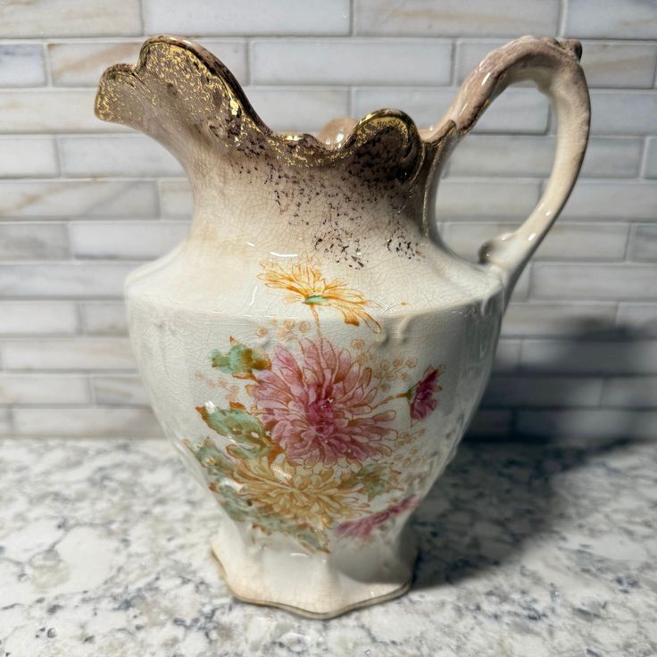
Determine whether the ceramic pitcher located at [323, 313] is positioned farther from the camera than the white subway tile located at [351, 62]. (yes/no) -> no
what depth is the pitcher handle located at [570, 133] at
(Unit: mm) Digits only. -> 525
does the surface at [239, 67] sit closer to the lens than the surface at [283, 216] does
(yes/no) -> no
